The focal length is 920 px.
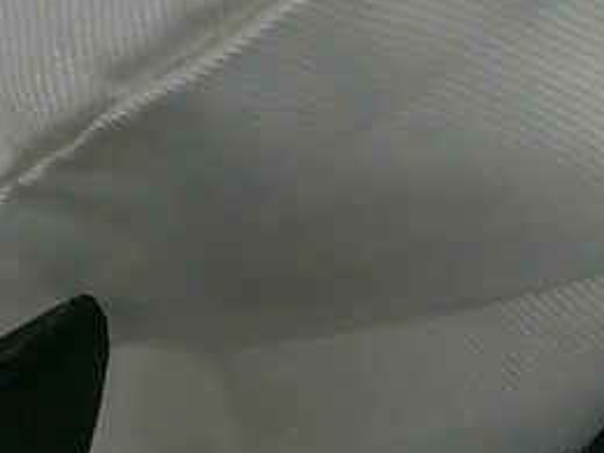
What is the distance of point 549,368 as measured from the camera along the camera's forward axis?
10.5 centimetres

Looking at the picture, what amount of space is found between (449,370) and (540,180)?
3.0cm

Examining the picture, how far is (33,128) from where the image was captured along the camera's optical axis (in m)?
0.109

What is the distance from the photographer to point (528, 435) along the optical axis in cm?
11.2

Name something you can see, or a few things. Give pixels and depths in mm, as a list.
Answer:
- white fabric [372,68]: 97 mm

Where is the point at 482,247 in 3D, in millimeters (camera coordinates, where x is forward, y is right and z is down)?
(103, 21, 2)

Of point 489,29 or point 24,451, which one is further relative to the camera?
point 24,451

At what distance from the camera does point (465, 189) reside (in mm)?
100

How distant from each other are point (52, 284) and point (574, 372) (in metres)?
0.074

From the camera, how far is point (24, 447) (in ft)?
0.383

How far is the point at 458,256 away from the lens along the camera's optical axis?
106mm

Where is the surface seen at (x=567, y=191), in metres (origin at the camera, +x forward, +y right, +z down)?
(0.095, 0.028, -0.004)

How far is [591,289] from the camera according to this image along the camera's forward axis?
0.099 m

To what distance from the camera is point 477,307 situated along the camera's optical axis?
0.356 ft

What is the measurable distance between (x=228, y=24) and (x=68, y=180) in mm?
31

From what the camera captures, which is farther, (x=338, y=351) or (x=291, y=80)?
(x=338, y=351)
